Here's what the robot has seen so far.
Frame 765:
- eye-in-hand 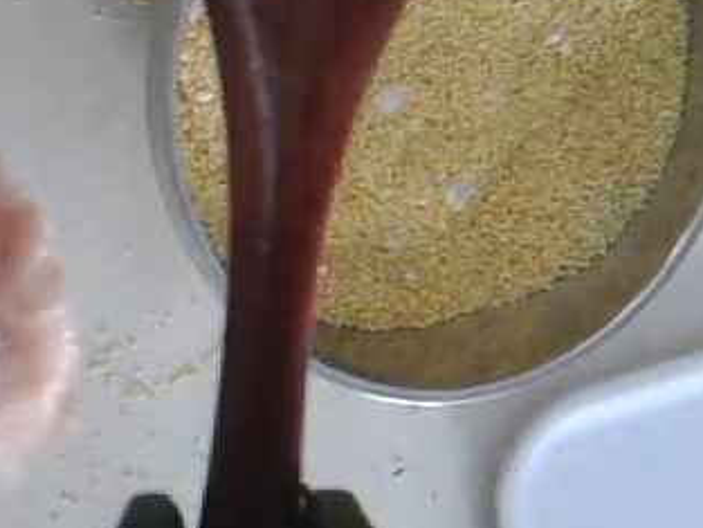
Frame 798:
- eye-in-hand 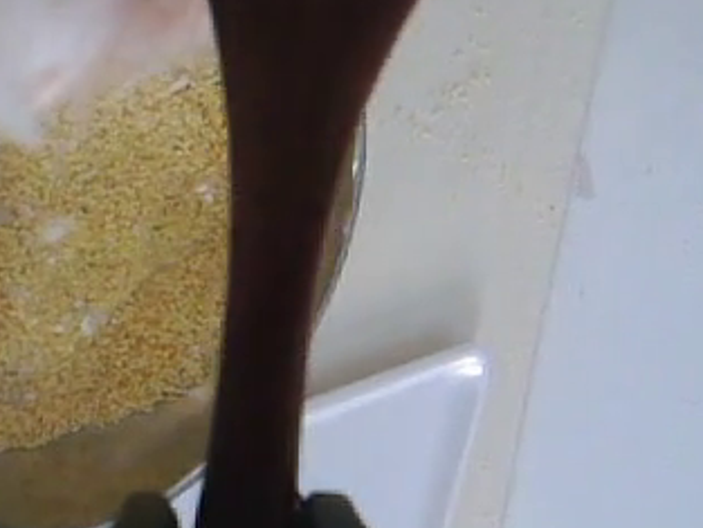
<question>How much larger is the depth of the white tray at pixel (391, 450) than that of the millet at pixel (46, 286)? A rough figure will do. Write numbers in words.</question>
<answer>Twenty-five centimetres.</answer>
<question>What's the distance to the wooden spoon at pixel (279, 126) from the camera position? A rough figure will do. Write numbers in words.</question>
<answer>Ten centimetres.</answer>
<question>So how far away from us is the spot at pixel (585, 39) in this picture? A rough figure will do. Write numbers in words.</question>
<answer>Fifty centimetres.</answer>
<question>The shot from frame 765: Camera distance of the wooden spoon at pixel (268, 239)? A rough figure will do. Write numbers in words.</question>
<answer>Ten centimetres.</answer>
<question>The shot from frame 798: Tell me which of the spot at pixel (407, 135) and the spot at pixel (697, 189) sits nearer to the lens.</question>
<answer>The spot at pixel (407, 135).</answer>
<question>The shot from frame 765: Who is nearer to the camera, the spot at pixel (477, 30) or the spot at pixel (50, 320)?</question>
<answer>The spot at pixel (50, 320).</answer>
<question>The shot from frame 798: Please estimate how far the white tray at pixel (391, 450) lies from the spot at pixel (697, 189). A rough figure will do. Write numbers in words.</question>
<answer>Eighteen centimetres.</answer>
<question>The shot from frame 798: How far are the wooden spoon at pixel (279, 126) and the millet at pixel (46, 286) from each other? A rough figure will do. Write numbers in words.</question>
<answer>Sixteen centimetres.</answer>
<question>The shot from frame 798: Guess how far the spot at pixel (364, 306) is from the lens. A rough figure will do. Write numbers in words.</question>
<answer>Forty-four centimetres.</answer>
